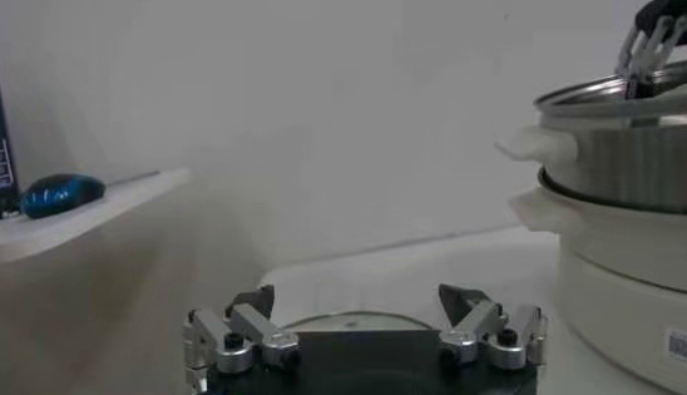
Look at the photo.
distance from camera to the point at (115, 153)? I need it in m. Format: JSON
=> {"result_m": 0.718}
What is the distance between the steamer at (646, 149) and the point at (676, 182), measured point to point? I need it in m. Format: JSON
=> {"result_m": 0.026}
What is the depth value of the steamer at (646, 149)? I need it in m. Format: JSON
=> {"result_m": 0.262}
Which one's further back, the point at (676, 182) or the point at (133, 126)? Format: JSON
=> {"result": "point at (133, 126)"}
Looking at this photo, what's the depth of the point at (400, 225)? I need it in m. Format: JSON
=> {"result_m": 0.700}
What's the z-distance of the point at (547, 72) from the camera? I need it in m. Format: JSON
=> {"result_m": 0.618}
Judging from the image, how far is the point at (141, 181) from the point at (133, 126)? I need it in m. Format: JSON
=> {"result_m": 0.185}
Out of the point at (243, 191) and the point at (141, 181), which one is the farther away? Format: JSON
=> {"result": "point at (243, 191)"}
